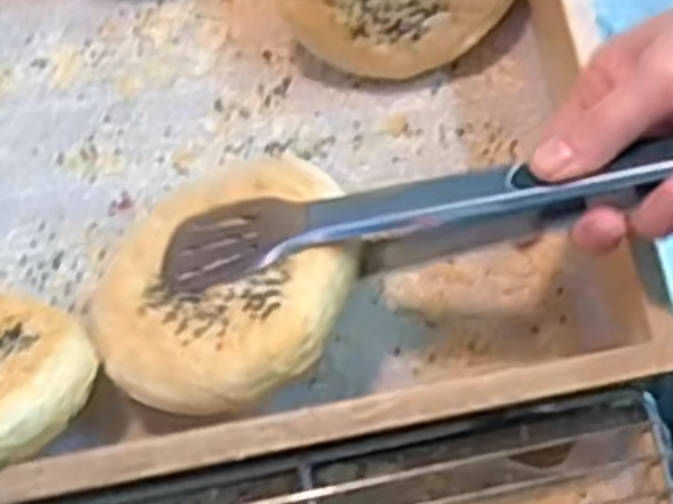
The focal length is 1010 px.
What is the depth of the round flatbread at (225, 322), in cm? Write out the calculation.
Endpoints: (95, 284), (353, 284)
Physical size ≈ 10.7 cm
Size in pixels = 353 − 95 = 258 px
Depth = focal length × physical size ÷ size in pixels = 1010 × 10.7 ÷ 258 = 41.9 cm
